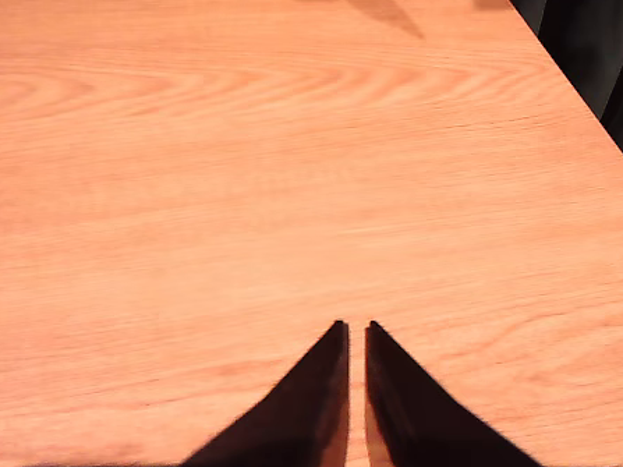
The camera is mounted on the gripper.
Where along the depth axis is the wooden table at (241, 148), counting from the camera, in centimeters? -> approx. 31.0 cm
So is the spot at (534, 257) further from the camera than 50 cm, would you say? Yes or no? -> no
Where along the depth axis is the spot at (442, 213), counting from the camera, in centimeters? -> approx. 28.5 cm
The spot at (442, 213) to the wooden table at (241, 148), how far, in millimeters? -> approx. 102 mm
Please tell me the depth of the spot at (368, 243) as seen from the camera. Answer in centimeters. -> approx. 27.3 cm
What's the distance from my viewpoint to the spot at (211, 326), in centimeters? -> approx. 24.4 cm
